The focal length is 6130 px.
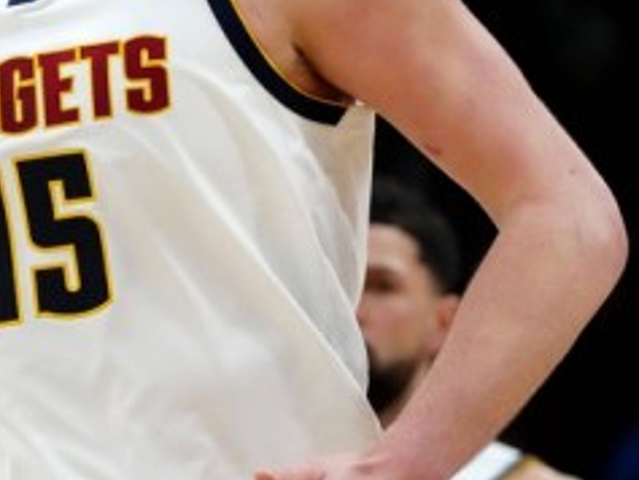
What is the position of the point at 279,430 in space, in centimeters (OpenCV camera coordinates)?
(-5, 26, 833)

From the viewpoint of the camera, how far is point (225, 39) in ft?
27.4

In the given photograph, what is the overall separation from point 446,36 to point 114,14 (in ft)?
1.77

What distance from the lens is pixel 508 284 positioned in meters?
7.86

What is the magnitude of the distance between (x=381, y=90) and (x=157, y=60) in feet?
1.09

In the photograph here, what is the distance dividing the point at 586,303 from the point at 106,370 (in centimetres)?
76

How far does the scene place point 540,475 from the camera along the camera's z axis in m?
12.2

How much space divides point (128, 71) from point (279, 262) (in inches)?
13.2

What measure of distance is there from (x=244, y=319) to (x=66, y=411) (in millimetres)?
275

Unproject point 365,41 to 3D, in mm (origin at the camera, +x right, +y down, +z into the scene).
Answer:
(61, -265, 8205)

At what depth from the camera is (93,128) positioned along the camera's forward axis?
8.35m

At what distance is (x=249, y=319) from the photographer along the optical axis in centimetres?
835

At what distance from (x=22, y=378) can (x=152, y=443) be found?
210 millimetres

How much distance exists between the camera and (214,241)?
27.3 feet

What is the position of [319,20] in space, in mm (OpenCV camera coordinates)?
(0, -296, 8258)

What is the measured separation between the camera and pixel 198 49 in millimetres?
8348

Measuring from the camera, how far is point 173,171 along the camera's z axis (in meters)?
8.30

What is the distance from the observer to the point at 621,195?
25775mm
